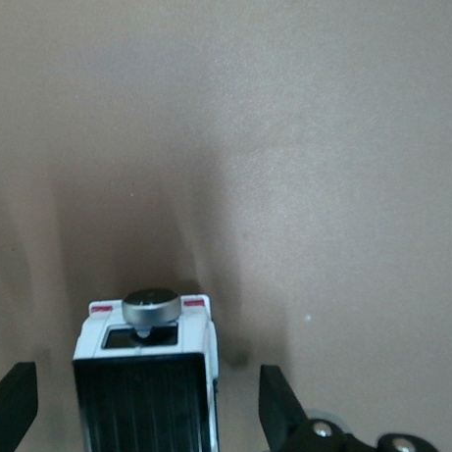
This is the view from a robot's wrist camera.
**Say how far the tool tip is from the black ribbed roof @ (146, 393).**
Approximately 43 millimeters.

